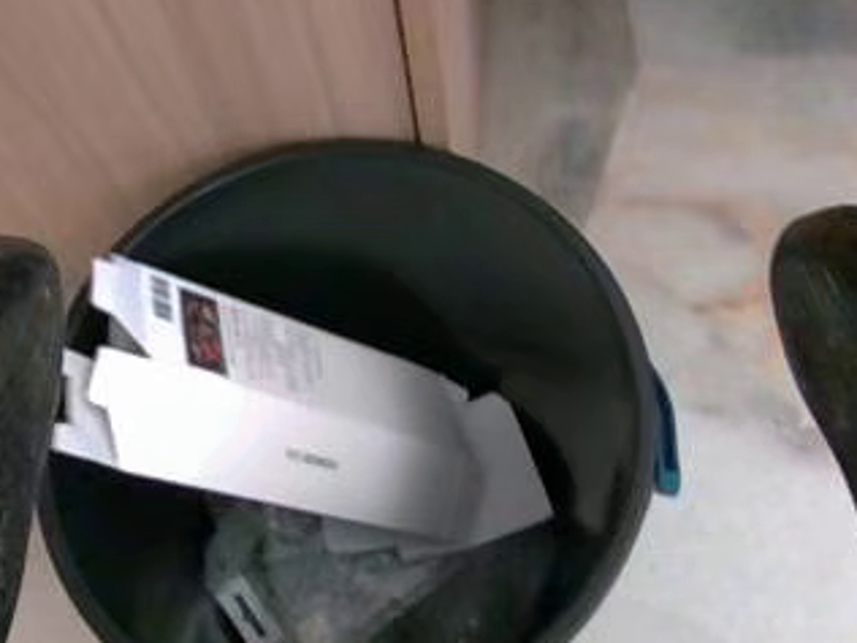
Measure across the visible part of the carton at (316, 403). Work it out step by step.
True size ≈ 9.7 cm
Edges: (286, 508), (336, 336)
Apparent size = √((336 - 286)² + (508 - 336)²) = 179 px
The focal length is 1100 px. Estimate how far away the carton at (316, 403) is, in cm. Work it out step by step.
Depth = focal length · true size / apparent size = 1100 · 9.7 / 179 = 59.6 cm
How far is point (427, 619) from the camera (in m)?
0.577
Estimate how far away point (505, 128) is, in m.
0.874
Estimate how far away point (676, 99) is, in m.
0.858
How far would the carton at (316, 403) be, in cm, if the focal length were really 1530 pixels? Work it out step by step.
Depth = focal length · true size / apparent size = 1530 · 9.7 / 179 = 82.9 cm
